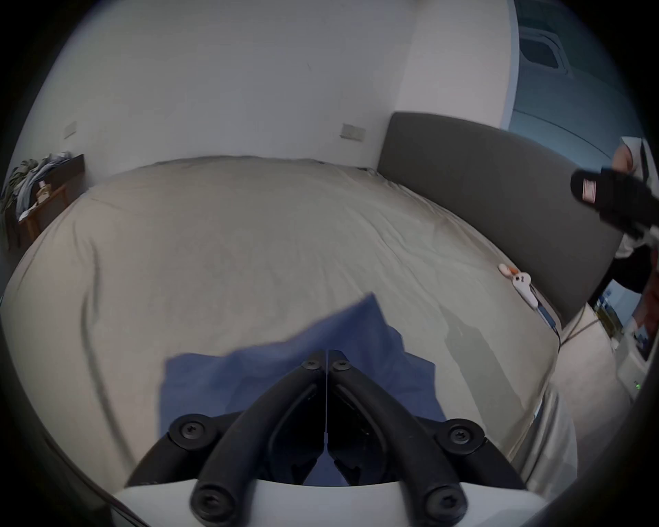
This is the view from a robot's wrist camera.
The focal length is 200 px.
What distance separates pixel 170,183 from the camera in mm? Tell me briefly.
Estimated at 558 millimeters.
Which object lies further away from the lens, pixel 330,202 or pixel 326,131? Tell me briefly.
Pixel 326,131 is further away.
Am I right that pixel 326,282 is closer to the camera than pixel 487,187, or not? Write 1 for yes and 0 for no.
1
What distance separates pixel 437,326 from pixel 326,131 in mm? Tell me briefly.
The distance is about 1300 millimeters.
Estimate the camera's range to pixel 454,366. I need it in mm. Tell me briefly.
Roughly 221 millimeters.
